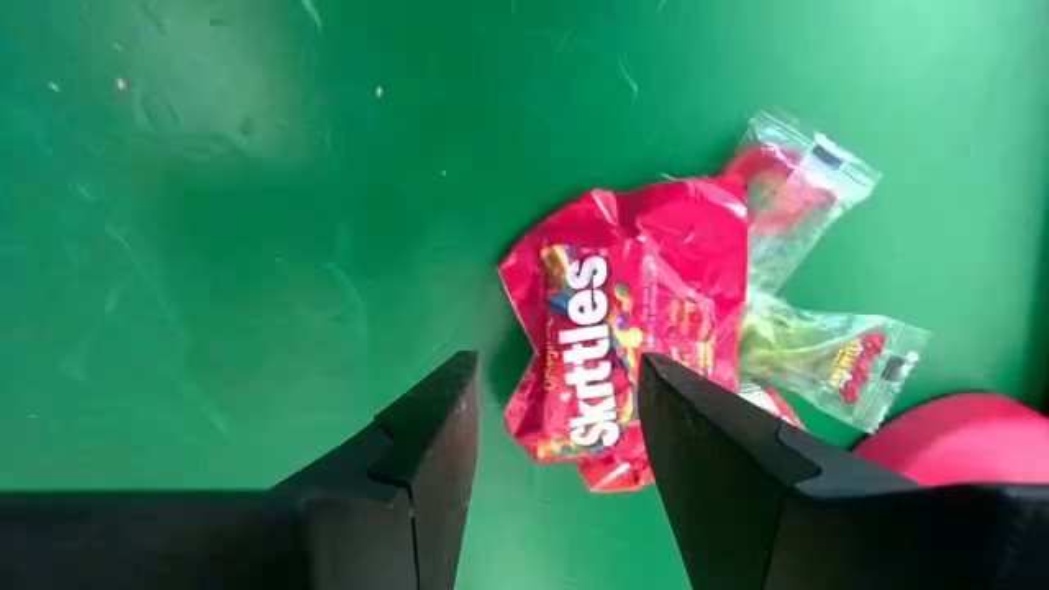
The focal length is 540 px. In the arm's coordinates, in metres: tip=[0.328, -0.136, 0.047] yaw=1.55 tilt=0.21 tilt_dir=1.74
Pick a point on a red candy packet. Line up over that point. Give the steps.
Red candy packet: at (625, 272)
Spot straight below the gripper: (533, 317)
Offset right in the image ~ 0.024 m
Offset up in the image ~ 0.012 m
Image right, in the arm's axes = (cos(yaw), sin(yaw)) = (cos(1.55), sin(1.55)) = (0.021, 1.000)
Image up, in the arm's axes = (-sin(yaw), cos(yaw)) = (-1.000, 0.021)
Move = offset right * image right + offset up * image up = 0.024 * (0.021, 1.000) + 0.012 * (-1.000, 0.021) = (-0.011, 0.024) m
New position = tip + move = (0.328, -0.136) + (-0.011, 0.024) = (0.317, -0.112) m
Distance to move = sqrt((-0.011)**2 + 0.024**2) = 0.026 m
Already lined up (within 0.02 m)? 0.026 >= 0.02, so no
